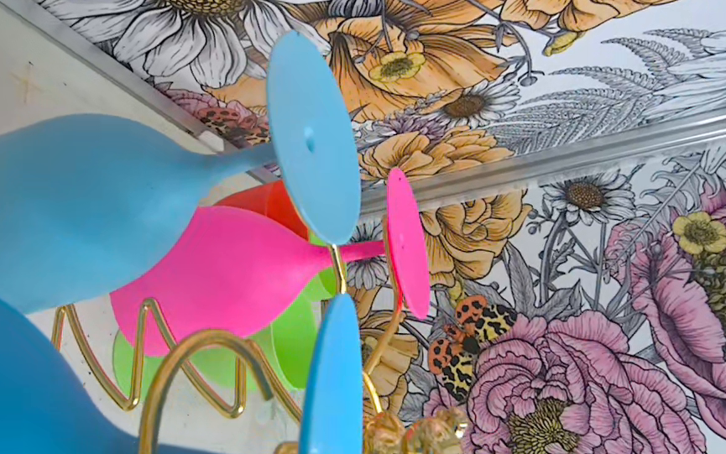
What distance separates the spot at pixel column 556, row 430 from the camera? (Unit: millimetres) Roughly 852 millimetres from the viewpoint.
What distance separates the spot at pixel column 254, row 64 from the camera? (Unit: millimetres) Roughly 620 millimetres from the viewpoint.
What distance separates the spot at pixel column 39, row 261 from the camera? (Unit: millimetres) Roughly 220 millimetres from the viewpoint.
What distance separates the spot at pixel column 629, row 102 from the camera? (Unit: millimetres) Roughly 809 millimetres from the viewpoint.
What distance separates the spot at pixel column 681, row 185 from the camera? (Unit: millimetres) Roughly 872 millimetres from the viewpoint.
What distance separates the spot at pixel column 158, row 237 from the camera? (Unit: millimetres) Roughly 231 millimetres from the viewpoint.
